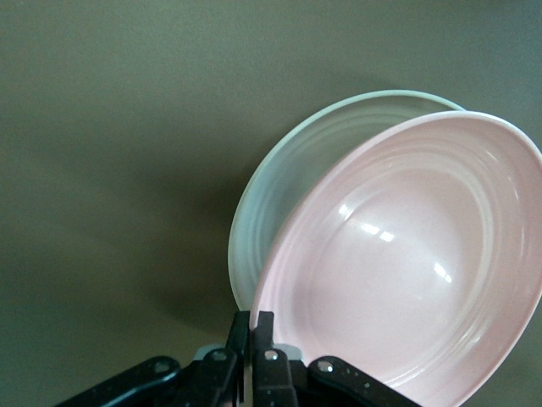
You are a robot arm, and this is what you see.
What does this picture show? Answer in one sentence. A black gripper is at the edge of a pink plate that overlaps a pale green-blue plate, against a plain grey-green surface.
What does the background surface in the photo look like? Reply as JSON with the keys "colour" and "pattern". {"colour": "grey-green", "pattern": "plain"}
what depth is the pink plate at [406, 264] at 17.3 cm
Between the pink plate at [406, 264] and the point at [276, 194], what's the distance? 8.3 cm
Tell me the distance from the viewpoint to the point at [276, 194]. 20.0 cm
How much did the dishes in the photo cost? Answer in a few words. Can't tell from the photo.
